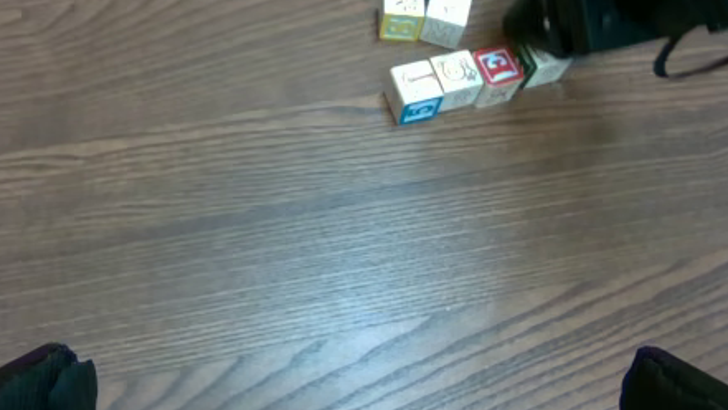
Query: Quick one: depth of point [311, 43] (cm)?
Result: 40.4 cm
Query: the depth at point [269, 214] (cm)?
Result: 35.1 cm
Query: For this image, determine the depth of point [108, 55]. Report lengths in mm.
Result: 379 mm
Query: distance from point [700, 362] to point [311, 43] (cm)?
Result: 34.2 cm
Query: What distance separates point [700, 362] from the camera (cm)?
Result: 35.2 cm
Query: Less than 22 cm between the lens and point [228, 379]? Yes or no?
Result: no
